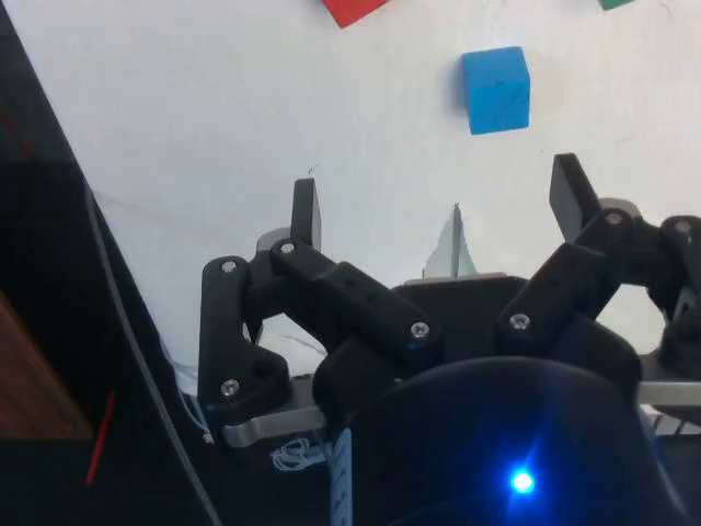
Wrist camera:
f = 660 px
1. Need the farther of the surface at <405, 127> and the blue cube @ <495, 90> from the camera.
the surface at <405, 127>
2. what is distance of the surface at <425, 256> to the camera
about 75.9 cm
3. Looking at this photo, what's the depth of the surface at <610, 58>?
about 57.5 cm
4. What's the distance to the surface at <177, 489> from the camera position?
about 112.7 cm
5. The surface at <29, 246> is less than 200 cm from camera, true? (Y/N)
Y
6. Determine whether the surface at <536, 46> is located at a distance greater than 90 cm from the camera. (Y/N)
N
